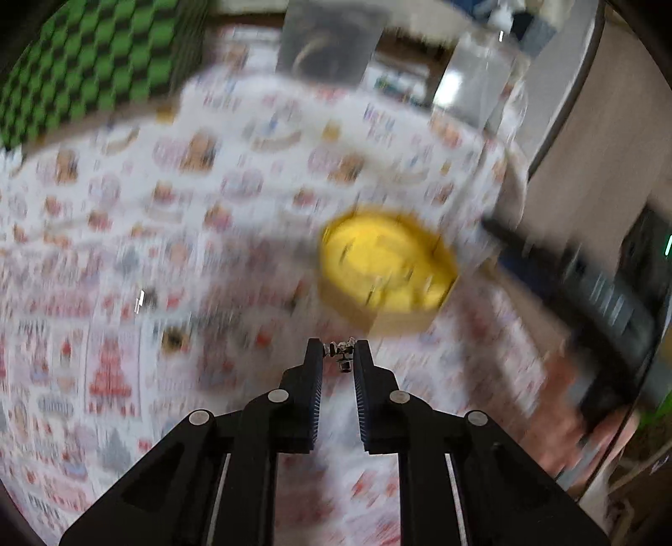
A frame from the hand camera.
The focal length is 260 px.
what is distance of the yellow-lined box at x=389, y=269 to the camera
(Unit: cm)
22.5 cm from the camera.
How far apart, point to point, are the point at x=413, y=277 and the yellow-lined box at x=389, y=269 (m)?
Close to 0.023 m.
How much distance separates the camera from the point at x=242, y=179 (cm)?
It's 19.8 cm away.
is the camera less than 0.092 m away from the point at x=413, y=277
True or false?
false
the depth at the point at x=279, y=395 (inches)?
Somewhere near 3.1 in.
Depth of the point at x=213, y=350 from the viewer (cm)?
Somewhere near 16.3 cm.
